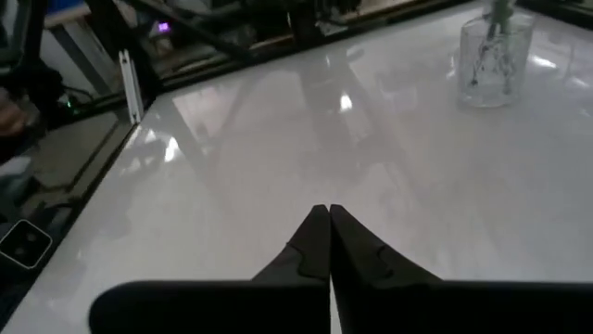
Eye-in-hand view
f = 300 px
point (488, 186) depth value	26 centimetres.
range to point (77, 181)	48 centimetres.
true distance point (77, 181) to point (422, 110)	53 centimetres.
distant one of point (402, 249), point (38, 290)	Point (38, 290).
point (464, 248) camera range	23 centimetres.
camera-to-point (92, 190) distance	45 centimetres.
point (422, 110) camera distance	37 centimetres.
